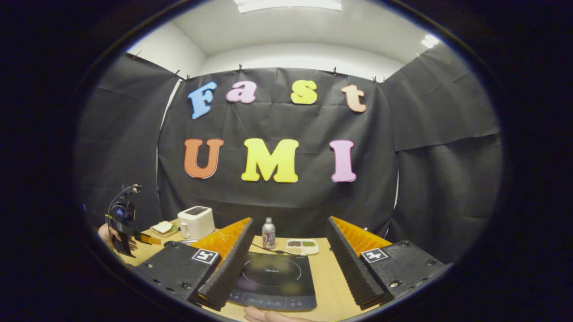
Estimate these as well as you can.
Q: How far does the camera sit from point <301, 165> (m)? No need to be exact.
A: Depth: 0.88 m.
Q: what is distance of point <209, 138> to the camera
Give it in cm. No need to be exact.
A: Close to 86 cm.
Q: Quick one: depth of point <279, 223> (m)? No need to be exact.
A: Around 0.84 m.
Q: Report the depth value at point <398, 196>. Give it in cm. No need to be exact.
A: It's roughly 76 cm from the lens.
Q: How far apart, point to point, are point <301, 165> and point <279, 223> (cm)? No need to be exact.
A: Roughly 44 cm.
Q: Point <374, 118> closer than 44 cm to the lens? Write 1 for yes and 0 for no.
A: 0
